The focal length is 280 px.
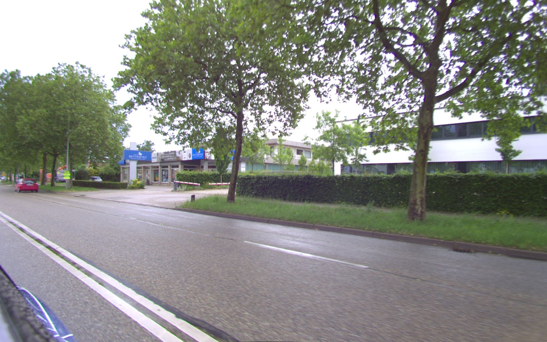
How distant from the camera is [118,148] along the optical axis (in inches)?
1377

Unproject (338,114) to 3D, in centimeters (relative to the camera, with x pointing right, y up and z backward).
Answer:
(490, 381, -2007)

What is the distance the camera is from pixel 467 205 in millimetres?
12030

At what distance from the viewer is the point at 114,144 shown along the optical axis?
35.1 meters

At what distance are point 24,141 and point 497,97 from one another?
41.5 metres

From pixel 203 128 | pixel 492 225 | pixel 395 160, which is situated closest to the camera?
pixel 492 225

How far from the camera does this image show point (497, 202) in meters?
11.3

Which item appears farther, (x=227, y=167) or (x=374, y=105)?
(x=227, y=167)

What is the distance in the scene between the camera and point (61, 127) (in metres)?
31.7

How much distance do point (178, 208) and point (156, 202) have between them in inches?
179

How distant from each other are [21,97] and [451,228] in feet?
137

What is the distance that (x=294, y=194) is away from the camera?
17.4m

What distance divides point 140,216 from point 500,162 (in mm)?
26870

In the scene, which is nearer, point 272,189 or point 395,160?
point 272,189

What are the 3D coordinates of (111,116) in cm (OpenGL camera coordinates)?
(-1904, 622, -3424)

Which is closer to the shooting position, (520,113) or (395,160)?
(520,113)

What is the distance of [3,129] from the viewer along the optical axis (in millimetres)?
30005

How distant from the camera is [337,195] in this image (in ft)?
51.3

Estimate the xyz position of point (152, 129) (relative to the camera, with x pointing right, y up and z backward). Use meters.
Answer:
(-7.12, 2.38, -17.39)

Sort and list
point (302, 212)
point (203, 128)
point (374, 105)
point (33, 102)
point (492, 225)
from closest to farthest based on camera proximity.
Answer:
point (492, 225), point (302, 212), point (374, 105), point (203, 128), point (33, 102)

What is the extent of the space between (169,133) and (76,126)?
72.0 ft

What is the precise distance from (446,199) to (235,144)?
11.3 meters

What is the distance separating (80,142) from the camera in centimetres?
3169
